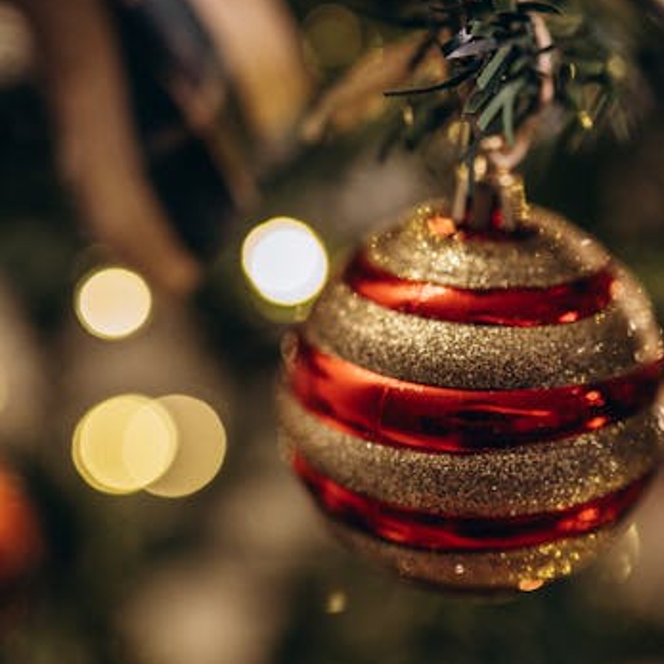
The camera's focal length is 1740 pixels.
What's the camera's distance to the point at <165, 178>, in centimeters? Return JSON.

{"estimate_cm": 36.5}

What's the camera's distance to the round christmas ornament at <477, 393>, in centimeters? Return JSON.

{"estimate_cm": 26.8}

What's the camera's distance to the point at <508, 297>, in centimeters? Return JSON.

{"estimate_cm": 27.5}

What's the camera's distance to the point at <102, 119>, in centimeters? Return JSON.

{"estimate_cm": 36.2}

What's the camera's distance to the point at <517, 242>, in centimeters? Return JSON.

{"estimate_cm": 28.4}

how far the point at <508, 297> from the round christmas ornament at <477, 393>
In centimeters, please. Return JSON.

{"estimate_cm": 1.7}

